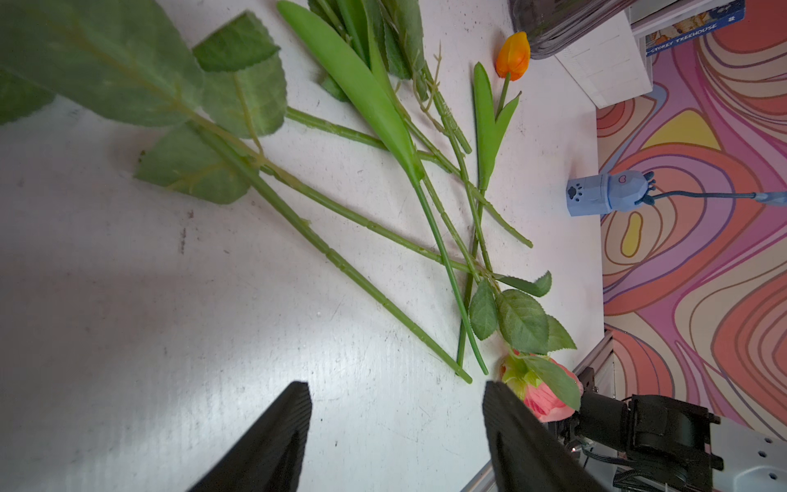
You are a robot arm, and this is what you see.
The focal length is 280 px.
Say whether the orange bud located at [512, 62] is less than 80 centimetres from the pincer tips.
Yes.

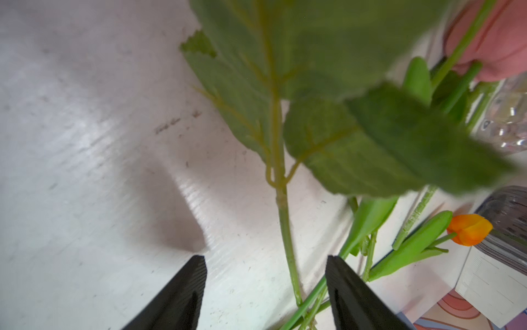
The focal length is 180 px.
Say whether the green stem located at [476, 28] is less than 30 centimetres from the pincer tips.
Yes.

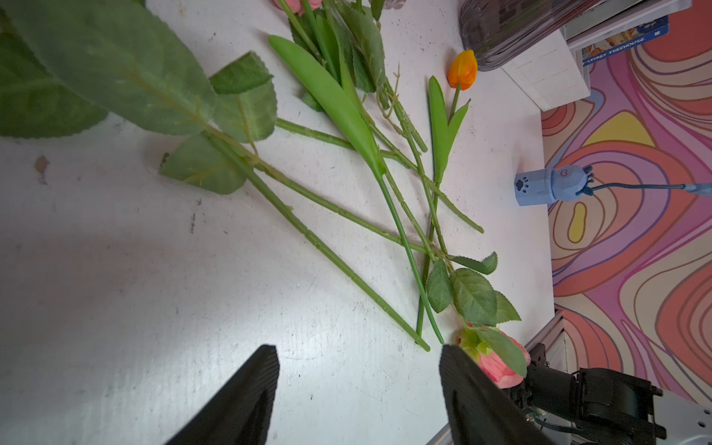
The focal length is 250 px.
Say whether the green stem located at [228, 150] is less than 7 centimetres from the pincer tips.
No.

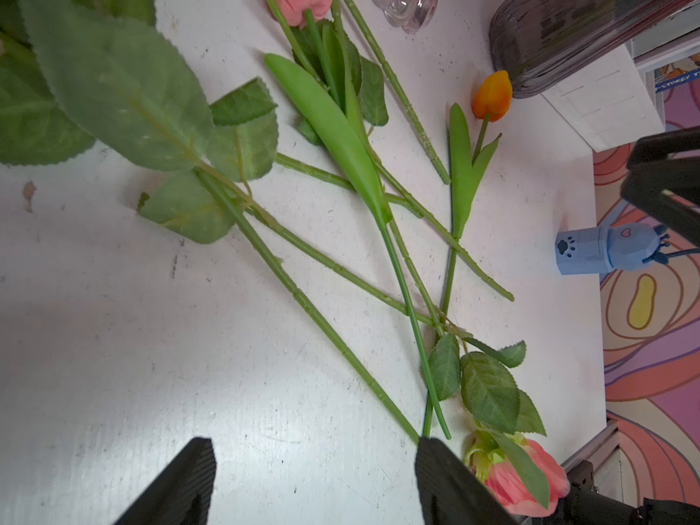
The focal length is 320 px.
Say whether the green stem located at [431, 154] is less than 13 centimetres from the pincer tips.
No.

